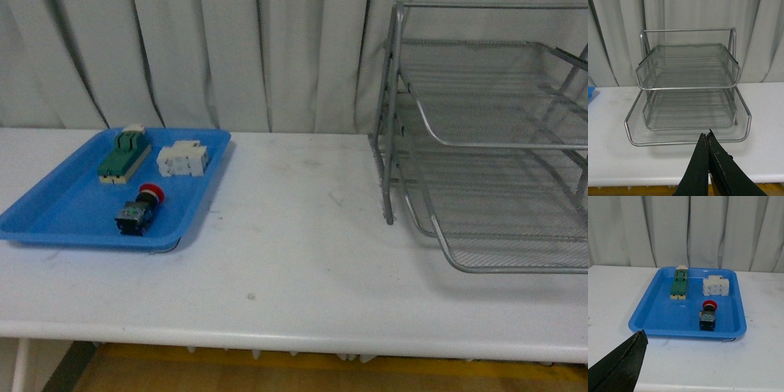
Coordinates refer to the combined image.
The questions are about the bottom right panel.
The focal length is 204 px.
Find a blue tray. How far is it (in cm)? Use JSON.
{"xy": [661, 312], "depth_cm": 53.0}
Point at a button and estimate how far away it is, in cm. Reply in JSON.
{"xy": [708, 315], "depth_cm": 47.6}
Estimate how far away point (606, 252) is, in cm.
73.5
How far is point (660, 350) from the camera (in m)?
0.42
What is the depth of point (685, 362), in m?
0.40
